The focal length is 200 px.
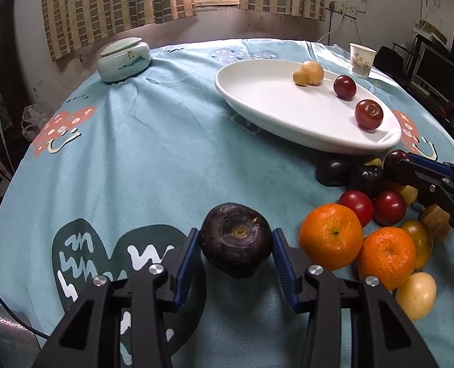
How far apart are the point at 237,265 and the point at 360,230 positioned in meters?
0.08

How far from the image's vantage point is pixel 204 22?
2.484 feet

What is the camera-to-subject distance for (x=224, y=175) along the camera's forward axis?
0.17 m

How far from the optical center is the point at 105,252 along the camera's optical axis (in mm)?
124

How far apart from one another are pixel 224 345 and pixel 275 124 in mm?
163

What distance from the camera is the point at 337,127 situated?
20.4 centimetres

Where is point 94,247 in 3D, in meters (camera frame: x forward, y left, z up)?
(0.125, 0.106, -0.051)

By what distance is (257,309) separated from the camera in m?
0.10

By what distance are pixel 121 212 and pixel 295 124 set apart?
0.522 feet

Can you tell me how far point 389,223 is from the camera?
0.12 meters

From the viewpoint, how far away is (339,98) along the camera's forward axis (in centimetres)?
26.3

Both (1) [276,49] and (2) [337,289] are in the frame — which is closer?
(2) [337,289]

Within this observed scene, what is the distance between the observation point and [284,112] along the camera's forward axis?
0.22 meters

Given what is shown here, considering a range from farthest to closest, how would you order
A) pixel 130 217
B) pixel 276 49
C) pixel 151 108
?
pixel 276 49 > pixel 151 108 > pixel 130 217

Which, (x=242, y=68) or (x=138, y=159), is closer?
(x=138, y=159)

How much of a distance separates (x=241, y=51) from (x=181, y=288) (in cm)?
50.7

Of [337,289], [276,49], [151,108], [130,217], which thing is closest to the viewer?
[337,289]

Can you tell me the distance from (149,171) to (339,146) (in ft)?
0.56

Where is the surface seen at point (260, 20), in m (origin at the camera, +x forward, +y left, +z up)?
(0.770, -0.170, 0.882)

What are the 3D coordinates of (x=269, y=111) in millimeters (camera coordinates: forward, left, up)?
(221, -50, 88)

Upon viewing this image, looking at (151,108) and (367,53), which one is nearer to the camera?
(151,108)

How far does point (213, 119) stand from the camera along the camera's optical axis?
223 millimetres

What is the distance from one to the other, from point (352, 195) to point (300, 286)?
0.310 ft
